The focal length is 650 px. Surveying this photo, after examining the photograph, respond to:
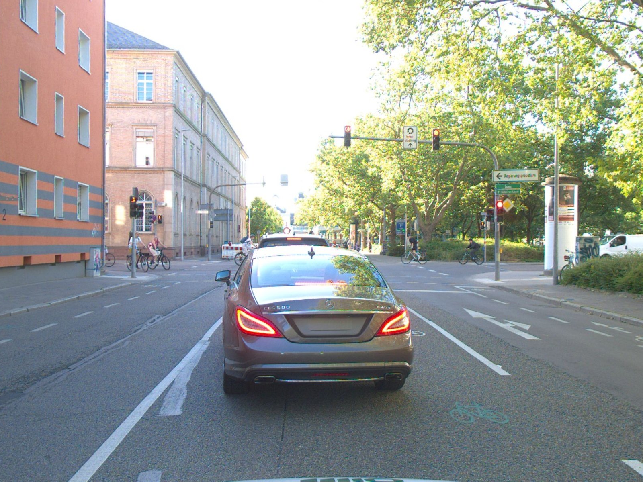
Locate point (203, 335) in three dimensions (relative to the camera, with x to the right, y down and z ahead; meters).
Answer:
(-1.93, 1.47, 10.59)

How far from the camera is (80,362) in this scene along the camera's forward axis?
8476 mm

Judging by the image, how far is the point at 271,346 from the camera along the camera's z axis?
5.61 m

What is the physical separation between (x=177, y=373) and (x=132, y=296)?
36.9ft

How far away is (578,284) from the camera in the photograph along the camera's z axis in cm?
2128

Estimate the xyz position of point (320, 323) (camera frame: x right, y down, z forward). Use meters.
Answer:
(-0.01, 0.69, 5.71)

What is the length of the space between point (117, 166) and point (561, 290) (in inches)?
1285

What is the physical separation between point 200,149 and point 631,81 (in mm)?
43569

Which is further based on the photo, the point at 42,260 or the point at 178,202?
the point at 178,202

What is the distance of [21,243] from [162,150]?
84.1 ft

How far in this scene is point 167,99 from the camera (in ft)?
145

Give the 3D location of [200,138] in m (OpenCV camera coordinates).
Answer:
(-10.40, -8.39, 55.57)

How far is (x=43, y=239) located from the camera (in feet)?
68.4

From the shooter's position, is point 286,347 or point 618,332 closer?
point 286,347

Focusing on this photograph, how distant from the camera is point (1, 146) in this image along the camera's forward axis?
58.9 feet

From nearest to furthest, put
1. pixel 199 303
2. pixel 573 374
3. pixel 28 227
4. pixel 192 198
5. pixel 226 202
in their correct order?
pixel 573 374 < pixel 199 303 < pixel 28 227 < pixel 192 198 < pixel 226 202

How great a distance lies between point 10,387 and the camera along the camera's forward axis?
7018 mm

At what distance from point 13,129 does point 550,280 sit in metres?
19.4

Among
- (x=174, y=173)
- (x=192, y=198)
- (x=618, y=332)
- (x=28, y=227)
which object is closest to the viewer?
(x=618, y=332)

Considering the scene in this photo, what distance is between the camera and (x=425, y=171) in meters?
53.4

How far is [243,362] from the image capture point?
575cm

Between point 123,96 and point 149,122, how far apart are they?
2414 millimetres
